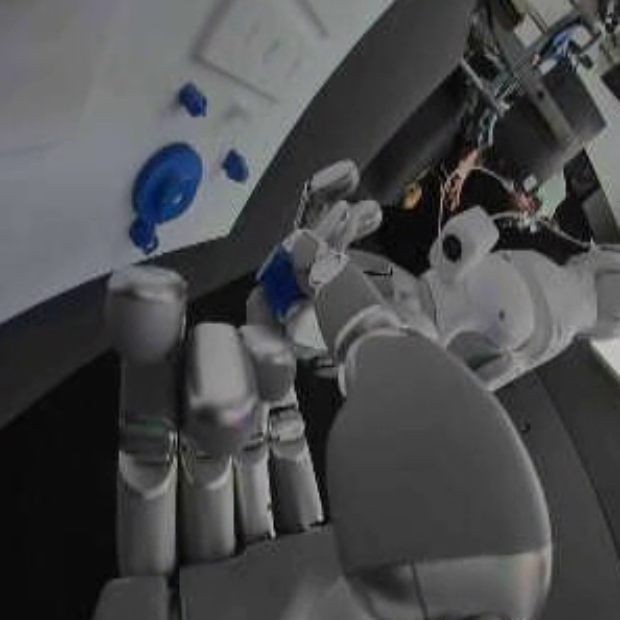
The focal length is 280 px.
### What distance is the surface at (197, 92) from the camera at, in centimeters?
That's 15.8 cm.

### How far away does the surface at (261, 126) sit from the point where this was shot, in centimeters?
I'd estimate 25.7 cm.

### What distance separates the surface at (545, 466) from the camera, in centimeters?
Approximately 139.2 cm.

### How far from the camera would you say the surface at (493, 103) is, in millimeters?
It's 938 mm away.

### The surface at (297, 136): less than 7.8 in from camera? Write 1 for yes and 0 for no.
0

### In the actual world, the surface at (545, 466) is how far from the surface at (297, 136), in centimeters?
The distance is about 221.0 cm.

